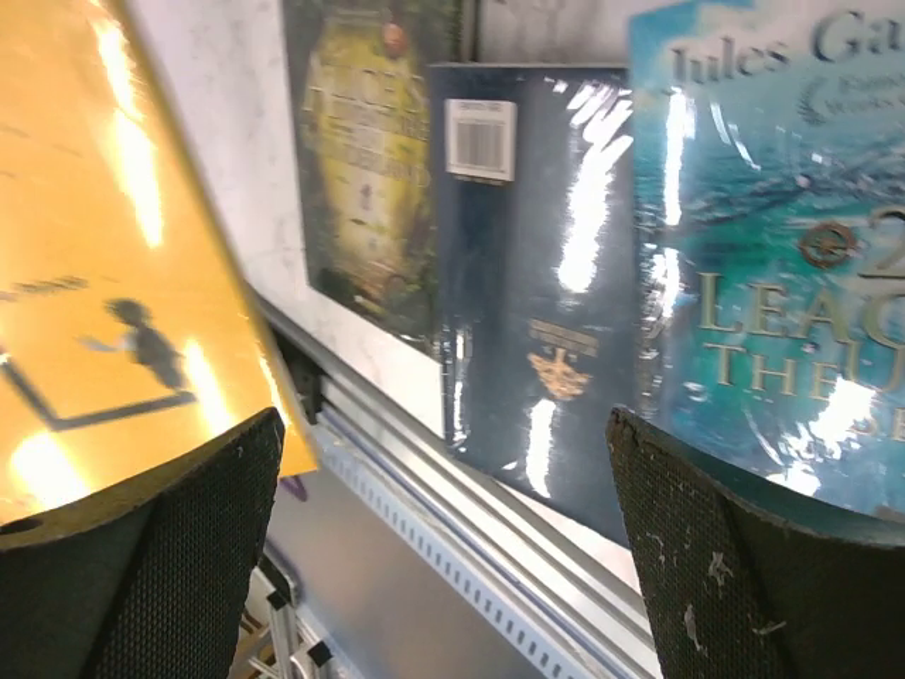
To nest the yellow book seen at (130,239) onto the teal book seen at (768,120), which horizontal direction must the yellow book seen at (130,239) move as the camera sees it: left or right?
=> Right.
Which has fewer pixel columns between it and the image's right edge: the teal book seen at (768,120) or the yellow book seen at (130,239)?
=> The teal book.
Does a band rising from the image's bottom edge touch the teal book seen at (768,120) before it touches the yellow book seen at (130,239)?
=> No.
In a coordinate system for this image where y increases upward, would the yellow book seen at (130,239) get a lower y value than the teal book seen at (768,120)?
=> Yes.
